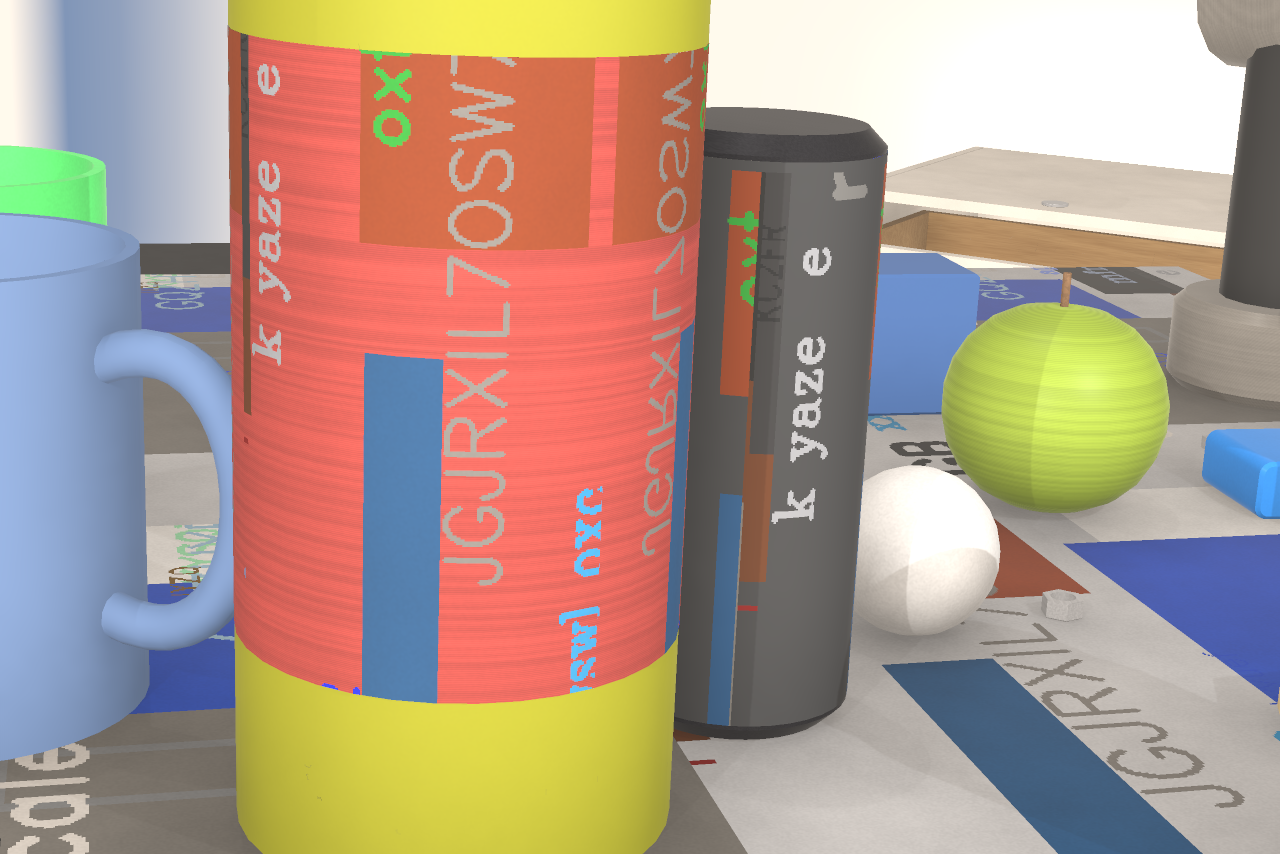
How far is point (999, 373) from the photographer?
1.975 feet

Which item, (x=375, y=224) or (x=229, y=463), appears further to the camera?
(x=229, y=463)

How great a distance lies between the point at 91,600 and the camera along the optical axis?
0.44m

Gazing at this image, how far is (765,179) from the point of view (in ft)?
1.38

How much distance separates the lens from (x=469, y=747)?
1.224ft

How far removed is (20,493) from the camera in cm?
41.9

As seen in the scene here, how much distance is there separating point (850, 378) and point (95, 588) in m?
0.17

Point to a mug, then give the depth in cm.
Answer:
(88, 483), 43.1 cm

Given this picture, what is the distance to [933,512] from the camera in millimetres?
503

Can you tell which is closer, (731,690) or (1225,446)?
(731,690)

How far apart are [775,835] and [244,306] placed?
0.488ft

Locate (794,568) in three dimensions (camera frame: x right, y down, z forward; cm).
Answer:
(3.3, 3.0, 44.4)

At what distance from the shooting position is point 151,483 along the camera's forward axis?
24.30 inches

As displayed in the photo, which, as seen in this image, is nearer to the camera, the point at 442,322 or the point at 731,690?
the point at 442,322

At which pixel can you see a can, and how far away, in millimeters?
(777, 418), 434 millimeters

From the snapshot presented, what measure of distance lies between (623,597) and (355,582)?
4.9 centimetres

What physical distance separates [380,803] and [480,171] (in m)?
0.12

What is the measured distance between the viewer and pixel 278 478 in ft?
1.22

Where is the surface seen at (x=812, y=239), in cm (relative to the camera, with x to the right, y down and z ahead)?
(3.5, -3.9, 42.5)
